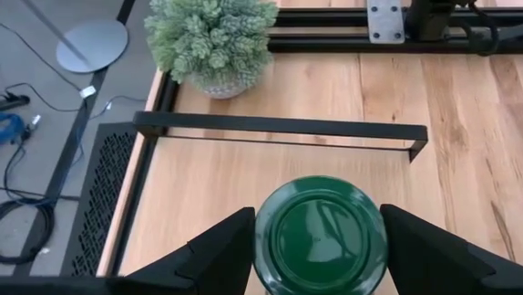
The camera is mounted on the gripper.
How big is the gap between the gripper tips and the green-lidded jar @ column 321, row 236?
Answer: 18 millimetres.
